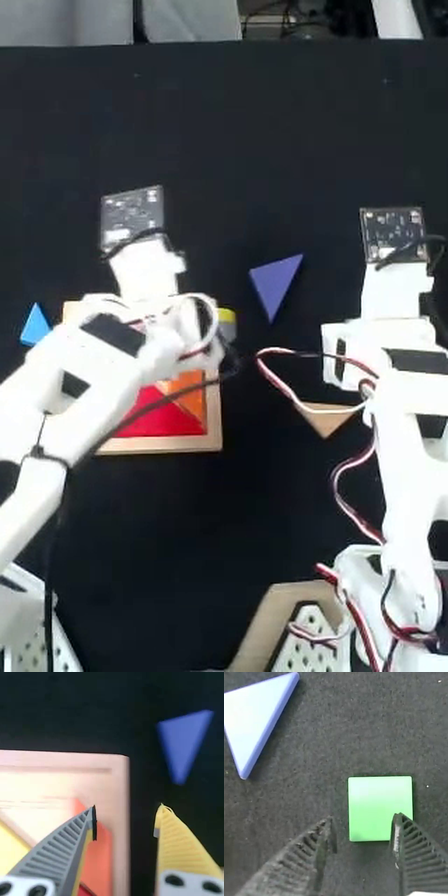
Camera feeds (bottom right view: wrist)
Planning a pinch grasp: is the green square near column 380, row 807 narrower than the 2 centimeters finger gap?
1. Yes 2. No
2
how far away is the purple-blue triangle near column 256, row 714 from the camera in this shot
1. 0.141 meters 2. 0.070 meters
1
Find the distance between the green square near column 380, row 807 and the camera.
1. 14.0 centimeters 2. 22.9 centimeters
1
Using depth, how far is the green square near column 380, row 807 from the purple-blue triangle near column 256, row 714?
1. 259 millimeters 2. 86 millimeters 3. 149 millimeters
2
